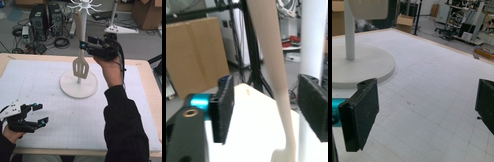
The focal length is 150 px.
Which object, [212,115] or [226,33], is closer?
[212,115]

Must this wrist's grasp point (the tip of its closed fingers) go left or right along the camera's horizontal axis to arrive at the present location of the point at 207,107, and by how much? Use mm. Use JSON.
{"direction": "left", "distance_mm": 33}

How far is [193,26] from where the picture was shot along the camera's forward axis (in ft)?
5.379

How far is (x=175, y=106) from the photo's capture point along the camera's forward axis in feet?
5.642

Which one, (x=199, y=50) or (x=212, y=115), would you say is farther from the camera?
(x=199, y=50)

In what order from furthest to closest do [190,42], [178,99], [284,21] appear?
[284,21] → [178,99] → [190,42]

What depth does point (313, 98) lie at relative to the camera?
0.264 ft

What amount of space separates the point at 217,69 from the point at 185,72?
0.407m

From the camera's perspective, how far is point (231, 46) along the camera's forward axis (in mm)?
2238

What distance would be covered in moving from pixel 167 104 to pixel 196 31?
926mm

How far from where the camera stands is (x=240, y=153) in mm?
413

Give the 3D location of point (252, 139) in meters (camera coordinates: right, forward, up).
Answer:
(0.018, 0.449, -0.180)

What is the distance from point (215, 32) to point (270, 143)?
5.365 ft

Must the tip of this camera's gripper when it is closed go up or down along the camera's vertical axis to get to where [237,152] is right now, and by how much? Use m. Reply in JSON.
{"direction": "down", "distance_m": 0.196}

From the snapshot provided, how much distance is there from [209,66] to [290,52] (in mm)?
1542

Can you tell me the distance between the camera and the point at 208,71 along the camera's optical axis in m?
1.919

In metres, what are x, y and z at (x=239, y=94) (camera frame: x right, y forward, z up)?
(-0.032, 0.679, -0.061)

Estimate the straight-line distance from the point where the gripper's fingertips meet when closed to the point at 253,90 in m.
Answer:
0.584

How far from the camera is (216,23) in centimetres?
176.9

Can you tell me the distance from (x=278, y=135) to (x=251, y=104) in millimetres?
186

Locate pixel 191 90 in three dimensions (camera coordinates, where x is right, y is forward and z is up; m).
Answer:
(-0.704, 1.871, -0.116)

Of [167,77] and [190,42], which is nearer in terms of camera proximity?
[190,42]

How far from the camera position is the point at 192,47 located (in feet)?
5.640

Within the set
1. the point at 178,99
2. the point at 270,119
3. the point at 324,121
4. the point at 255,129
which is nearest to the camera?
the point at 324,121

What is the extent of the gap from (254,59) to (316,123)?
4.503 feet

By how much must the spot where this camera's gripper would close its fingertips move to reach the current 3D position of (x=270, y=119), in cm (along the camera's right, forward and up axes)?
(7.2, 39.9, -12.5)

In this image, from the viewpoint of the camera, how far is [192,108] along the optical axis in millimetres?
73
